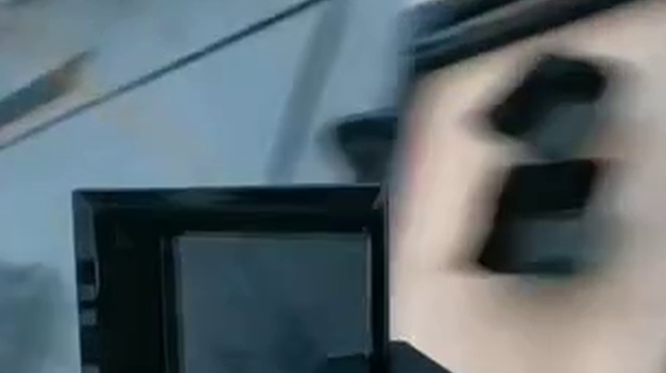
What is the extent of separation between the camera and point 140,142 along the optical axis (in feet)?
10.124

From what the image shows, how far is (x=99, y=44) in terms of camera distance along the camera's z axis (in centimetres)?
422.6

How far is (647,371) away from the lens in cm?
38.0

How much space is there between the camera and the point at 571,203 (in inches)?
18.02

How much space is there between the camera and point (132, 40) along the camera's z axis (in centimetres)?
392.3

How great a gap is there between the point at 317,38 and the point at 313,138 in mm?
542

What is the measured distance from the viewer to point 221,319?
126 mm

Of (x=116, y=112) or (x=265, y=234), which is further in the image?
(x=116, y=112)

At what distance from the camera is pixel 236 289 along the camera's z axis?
0.126m

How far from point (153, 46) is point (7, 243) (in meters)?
1.224

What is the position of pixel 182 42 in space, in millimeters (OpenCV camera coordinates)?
(-734, -693, 3459)

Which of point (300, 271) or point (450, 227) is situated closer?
point (300, 271)

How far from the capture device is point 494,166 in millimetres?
543

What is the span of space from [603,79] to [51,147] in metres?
3.625

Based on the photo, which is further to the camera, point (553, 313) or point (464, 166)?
point (464, 166)

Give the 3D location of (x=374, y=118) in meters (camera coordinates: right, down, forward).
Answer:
(0.035, -0.057, 0.618)

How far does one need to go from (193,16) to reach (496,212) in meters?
3.314

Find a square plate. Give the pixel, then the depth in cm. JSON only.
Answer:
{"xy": [228, 356], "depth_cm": 12.5}
